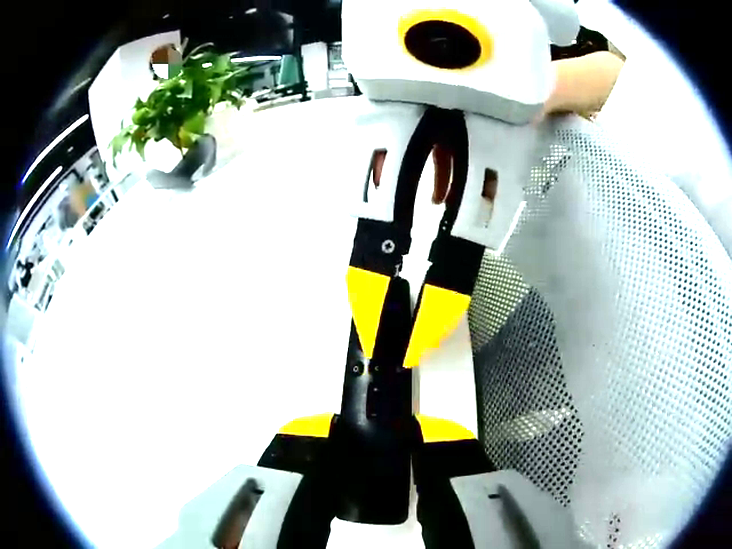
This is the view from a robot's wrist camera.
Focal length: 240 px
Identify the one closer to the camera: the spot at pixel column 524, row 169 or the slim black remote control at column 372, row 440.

The spot at pixel column 524, row 169, it seems.

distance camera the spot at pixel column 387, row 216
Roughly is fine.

Around 9 cm.

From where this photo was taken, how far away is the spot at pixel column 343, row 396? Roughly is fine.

The camera is 12 cm from the spot at pixel column 343, row 396.

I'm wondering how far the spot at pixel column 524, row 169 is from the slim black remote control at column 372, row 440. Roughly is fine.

roughly 14 cm

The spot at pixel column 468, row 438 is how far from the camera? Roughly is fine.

Roughly 8 cm.

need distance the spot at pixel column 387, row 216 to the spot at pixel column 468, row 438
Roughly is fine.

They're about 9 cm apart.

